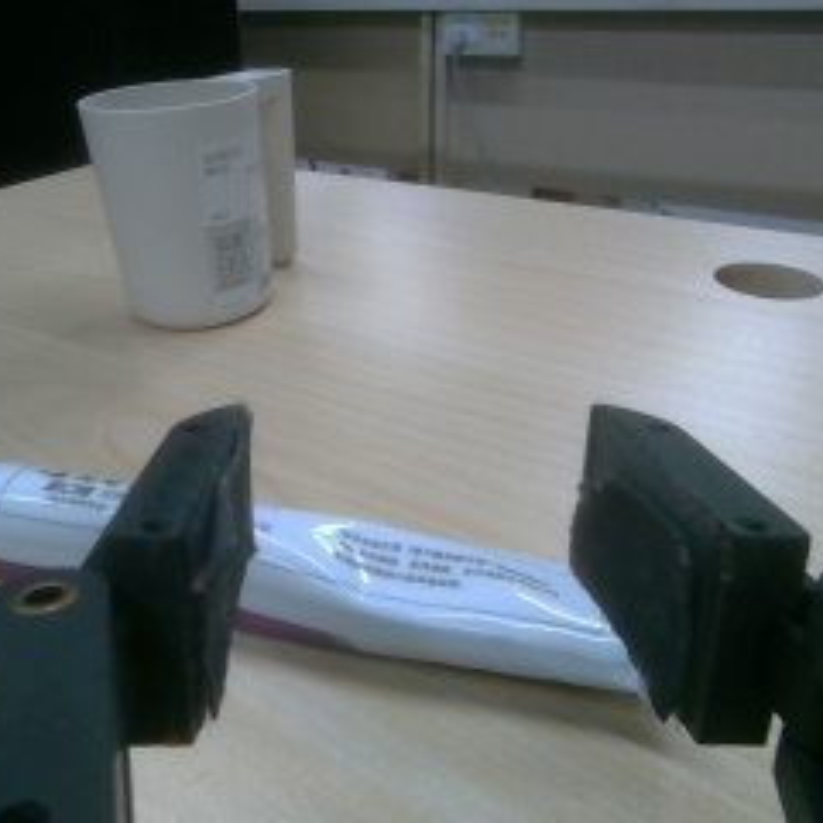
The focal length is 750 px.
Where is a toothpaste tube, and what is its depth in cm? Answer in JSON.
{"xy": [378, 591], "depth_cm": 16.9}
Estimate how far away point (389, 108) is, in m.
1.739
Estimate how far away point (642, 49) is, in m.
1.415
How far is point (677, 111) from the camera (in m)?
1.437
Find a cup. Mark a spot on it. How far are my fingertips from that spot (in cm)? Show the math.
Where the fingertips would meet: at (407, 455), depth ≈ 11.2 cm
Cup: at (169, 132), depth ≈ 29.2 cm
Forward = object depth − fingertip depth = 29.2 − 11.2 = 18.0 cm
Right of the fingertips ≈ -7.9 cm
Down from the fingertips ≈ -11.6 cm
Distance = √(forward² + right² + down²) = √(18.0² + (-7.9)² + (-11.6)²) = 22.8 cm
